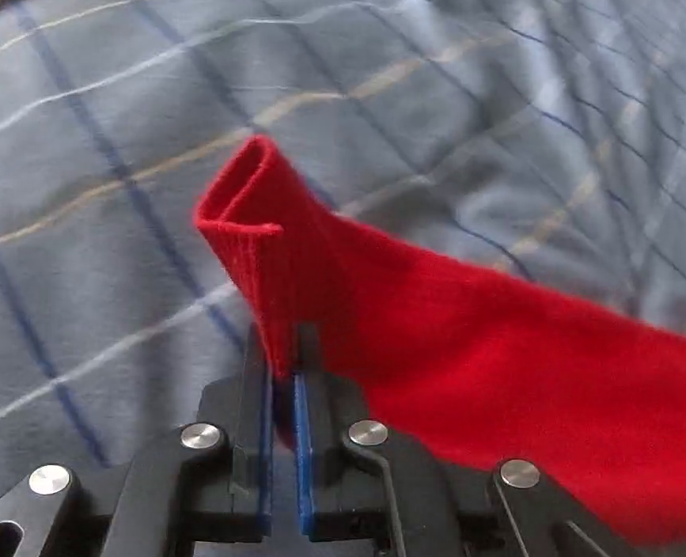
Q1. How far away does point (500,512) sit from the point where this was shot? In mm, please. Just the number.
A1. 66

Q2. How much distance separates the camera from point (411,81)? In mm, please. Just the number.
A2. 225

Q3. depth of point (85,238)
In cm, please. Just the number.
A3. 14.7

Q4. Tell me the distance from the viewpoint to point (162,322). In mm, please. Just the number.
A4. 144

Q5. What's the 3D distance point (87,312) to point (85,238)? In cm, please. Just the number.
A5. 2.6

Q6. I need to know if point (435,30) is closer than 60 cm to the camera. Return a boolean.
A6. True

